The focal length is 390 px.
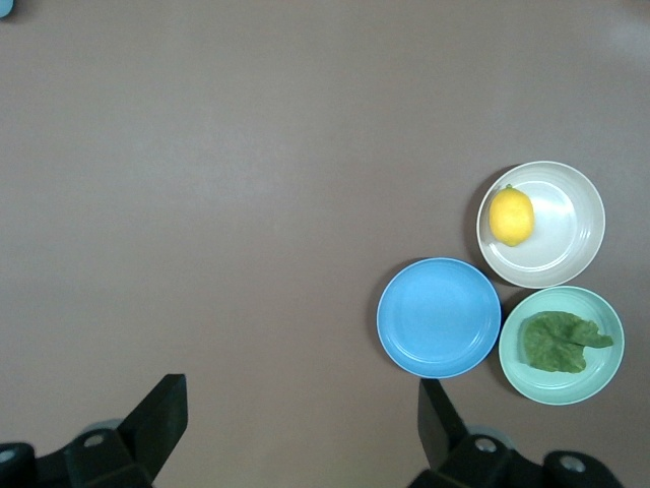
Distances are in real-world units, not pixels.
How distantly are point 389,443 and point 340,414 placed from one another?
99mm

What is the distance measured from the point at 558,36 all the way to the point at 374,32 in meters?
0.283

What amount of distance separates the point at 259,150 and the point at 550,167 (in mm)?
454

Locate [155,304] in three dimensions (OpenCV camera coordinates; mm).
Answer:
(-291, 95, 662)

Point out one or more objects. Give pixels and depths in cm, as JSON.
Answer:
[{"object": "beige plate", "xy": [561, 232], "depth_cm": 62.0}, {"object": "mint plate", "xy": [562, 392], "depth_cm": 64.4}, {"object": "lettuce", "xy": [556, 342], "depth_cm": 63.2}, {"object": "empty blue plate", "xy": [439, 317], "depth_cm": 64.5}, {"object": "lemon", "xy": [510, 216], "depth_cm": 57.9}]

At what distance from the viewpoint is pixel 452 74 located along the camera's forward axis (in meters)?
0.612

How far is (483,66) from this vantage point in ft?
2.000

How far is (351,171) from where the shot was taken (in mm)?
631

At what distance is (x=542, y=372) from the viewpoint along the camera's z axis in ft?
2.120

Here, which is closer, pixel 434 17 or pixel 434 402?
pixel 434 402

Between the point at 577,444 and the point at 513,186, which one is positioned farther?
the point at 577,444

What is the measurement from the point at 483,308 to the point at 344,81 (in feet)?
1.390

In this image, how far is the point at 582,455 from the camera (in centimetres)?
9.7

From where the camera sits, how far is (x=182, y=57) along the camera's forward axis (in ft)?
2.036

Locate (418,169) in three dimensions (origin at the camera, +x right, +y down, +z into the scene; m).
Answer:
(0.145, -0.126, 0.628)

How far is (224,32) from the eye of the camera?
24.21 inches

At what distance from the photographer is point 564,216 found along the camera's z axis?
2.027 feet
